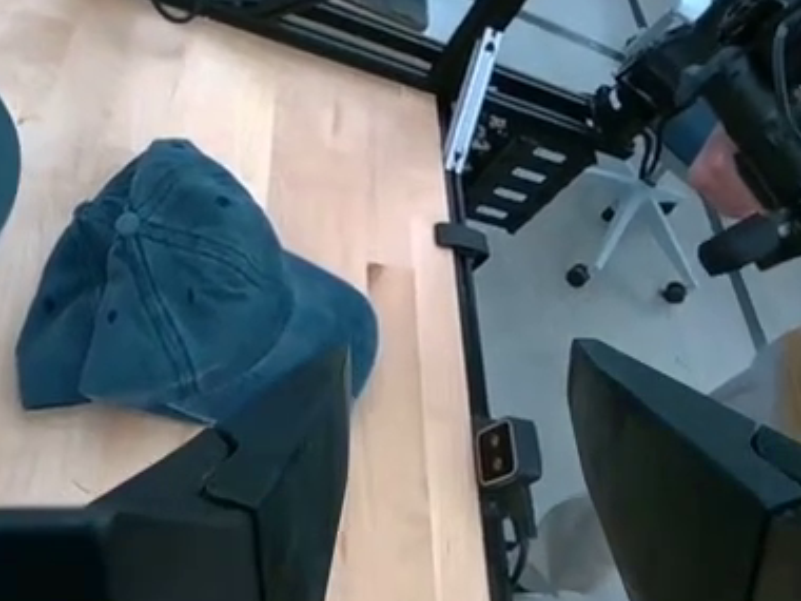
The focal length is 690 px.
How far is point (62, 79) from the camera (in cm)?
57.0
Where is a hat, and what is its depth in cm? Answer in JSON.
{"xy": [180, 313], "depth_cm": 43.4}
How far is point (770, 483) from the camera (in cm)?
6.2
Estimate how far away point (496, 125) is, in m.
0.833
